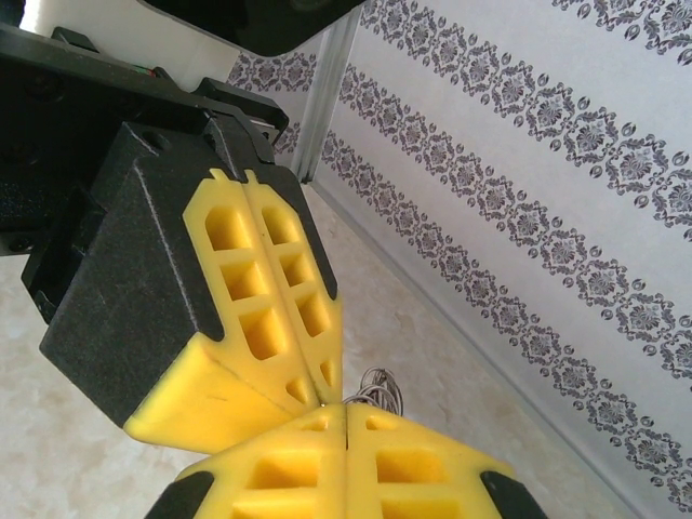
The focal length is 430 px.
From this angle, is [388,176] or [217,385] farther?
[388,176]

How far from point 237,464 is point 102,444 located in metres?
0.451

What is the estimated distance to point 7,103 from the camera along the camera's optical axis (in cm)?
7.4

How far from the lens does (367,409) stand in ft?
0.280

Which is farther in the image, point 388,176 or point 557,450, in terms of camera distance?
point 388,176

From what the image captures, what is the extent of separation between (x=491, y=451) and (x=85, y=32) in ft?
1.940

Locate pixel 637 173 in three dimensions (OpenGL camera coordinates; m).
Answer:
(0.333, 0.104, -0.481)

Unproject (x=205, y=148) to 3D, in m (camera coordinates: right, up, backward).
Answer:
(-0.034, 0.028, -0.104)

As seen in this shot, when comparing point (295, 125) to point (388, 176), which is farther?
point (295, 125)

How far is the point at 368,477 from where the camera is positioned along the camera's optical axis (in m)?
0.063

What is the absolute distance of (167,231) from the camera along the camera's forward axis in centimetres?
7.8

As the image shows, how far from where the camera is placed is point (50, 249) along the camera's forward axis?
10.5 cm

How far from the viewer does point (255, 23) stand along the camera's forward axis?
0.323 ft

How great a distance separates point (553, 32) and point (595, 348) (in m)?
0.404

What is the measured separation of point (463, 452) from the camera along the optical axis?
0.227 ft

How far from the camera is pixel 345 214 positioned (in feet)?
2.792
